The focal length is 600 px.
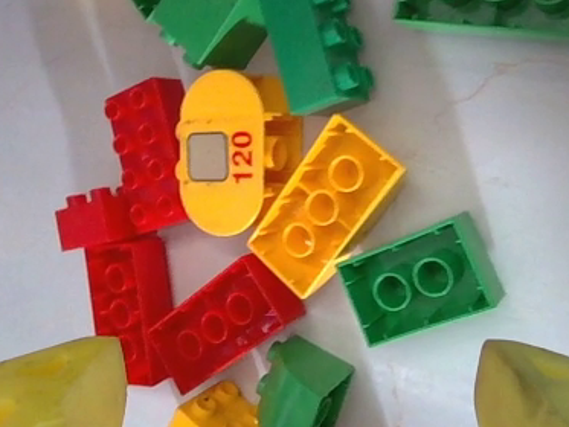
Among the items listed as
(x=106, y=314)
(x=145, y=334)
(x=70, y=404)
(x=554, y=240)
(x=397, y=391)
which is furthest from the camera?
(x=106, y=314)

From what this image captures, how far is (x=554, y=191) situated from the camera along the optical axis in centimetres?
20.0

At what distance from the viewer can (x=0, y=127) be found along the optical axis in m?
0.337

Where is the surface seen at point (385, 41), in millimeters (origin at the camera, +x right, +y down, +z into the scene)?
(38, -65, 222)

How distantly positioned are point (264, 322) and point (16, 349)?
184mm

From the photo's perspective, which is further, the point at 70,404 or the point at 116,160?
the point at 116,160

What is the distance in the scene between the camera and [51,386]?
7.6 centimetres

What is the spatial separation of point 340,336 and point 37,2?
0.234 m

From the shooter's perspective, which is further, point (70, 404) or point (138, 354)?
point (138, 354)

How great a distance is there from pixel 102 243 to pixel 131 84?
7.8cm

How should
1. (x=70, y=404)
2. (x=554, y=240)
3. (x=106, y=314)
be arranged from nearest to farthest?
(x=70, y=404)
(x=554, y=240)
(x=106, y=314)

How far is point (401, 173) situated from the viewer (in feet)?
0.672

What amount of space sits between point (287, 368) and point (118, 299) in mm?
90

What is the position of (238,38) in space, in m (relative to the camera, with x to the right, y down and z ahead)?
(-0.018, -0.069, 0.232)

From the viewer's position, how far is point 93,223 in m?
0.265

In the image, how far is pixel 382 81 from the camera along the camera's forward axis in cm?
22.5

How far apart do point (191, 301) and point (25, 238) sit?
136 mm

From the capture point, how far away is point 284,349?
24.4 cm

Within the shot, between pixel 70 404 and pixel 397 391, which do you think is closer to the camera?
pixel 70 404

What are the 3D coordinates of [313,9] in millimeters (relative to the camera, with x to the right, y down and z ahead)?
(10, -71, 203)

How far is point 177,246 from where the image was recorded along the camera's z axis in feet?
0.930

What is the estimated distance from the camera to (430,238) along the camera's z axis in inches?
8.46

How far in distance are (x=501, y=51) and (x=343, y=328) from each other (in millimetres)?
122
